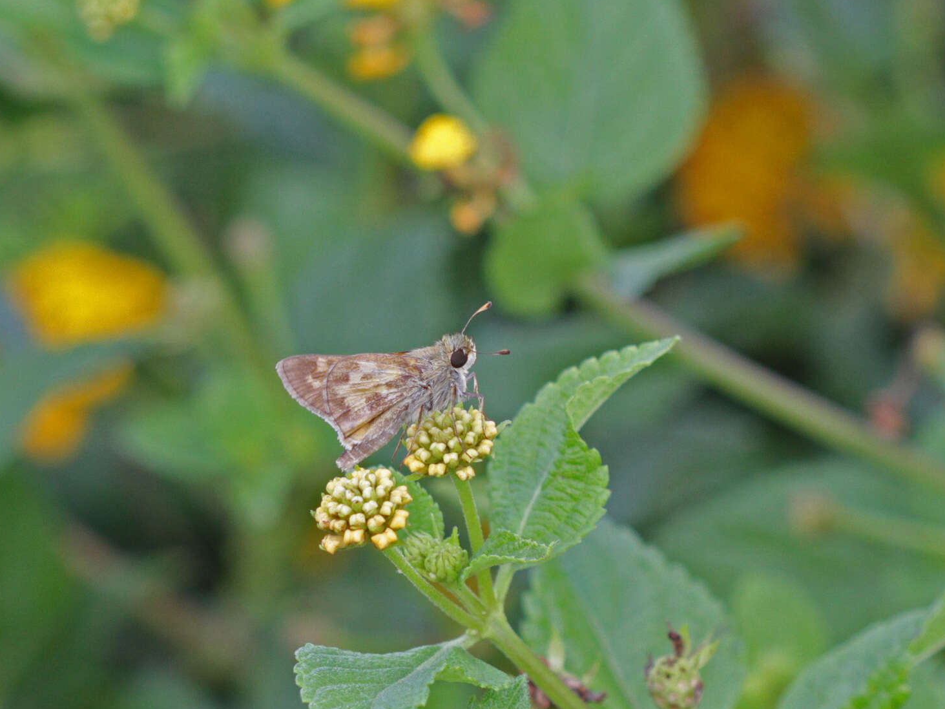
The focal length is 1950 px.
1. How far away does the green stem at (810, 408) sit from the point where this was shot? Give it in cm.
27.1 cm
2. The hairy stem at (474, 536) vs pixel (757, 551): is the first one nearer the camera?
Yes
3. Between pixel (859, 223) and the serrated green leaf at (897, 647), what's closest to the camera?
The serrated green leaf at (897, 647)
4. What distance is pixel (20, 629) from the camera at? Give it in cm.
32.8 cm
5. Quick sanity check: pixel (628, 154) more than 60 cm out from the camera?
No
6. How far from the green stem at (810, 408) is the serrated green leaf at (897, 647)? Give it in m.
0.083 m
